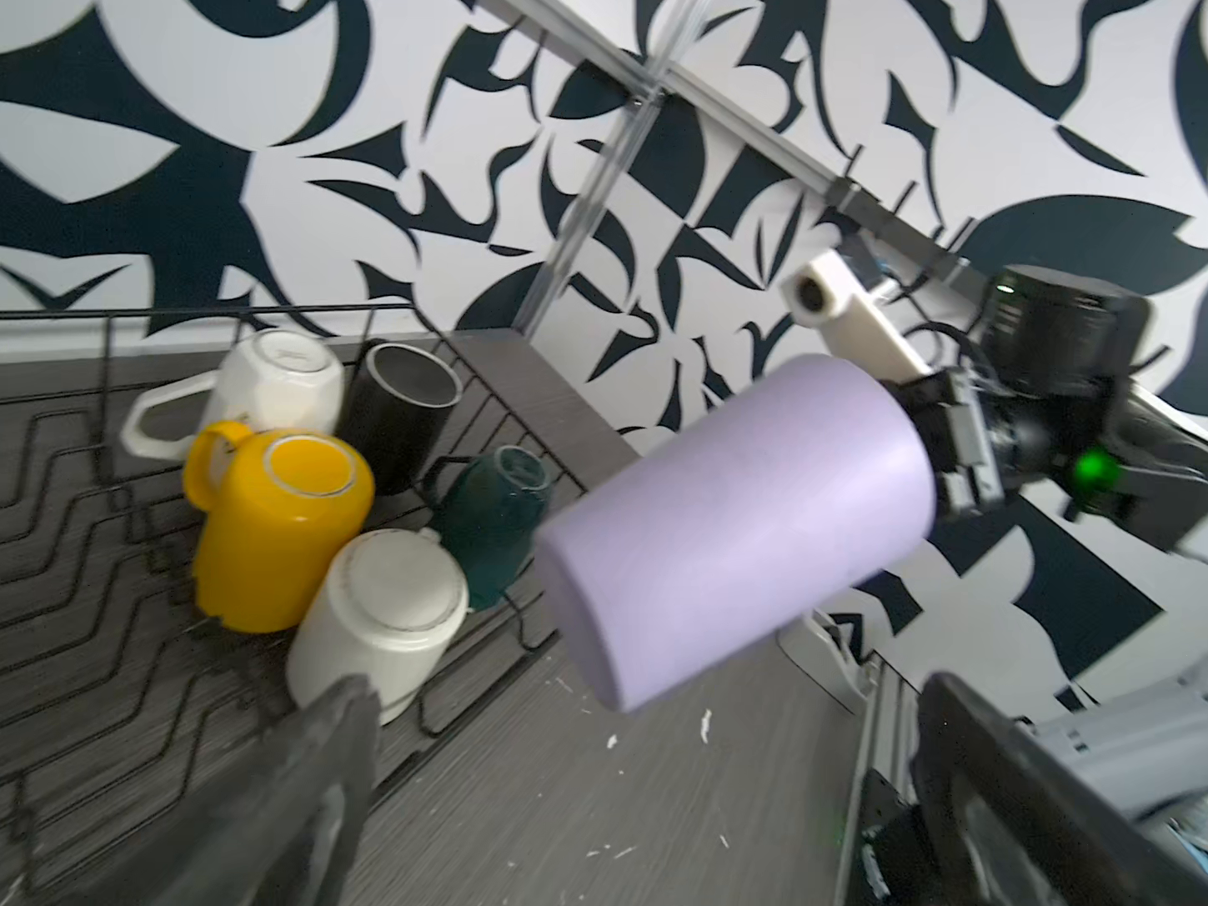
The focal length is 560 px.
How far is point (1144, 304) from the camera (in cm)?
28.6
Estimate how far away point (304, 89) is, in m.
0.503
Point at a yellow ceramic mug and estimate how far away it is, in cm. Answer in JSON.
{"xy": [290, 500], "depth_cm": 31.7}
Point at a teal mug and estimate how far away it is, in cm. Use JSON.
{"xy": [490, 510], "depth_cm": 41.2}
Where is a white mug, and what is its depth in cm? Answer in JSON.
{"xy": [273, 385], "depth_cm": 36.5}
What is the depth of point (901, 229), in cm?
69.7
